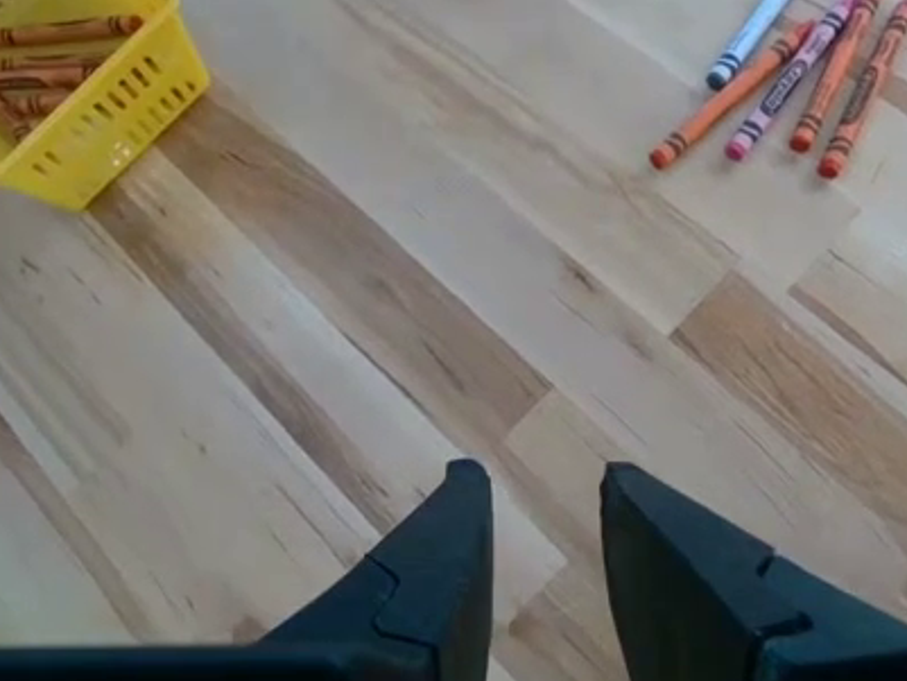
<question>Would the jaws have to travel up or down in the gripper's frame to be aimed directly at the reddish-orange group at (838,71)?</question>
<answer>up</answer>
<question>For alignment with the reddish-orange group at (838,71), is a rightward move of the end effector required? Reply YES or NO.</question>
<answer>YES</answer>
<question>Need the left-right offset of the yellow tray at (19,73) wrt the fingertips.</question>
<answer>241 mm to the left</answer>
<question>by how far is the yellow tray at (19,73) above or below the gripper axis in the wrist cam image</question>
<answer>65 mm up</answer>
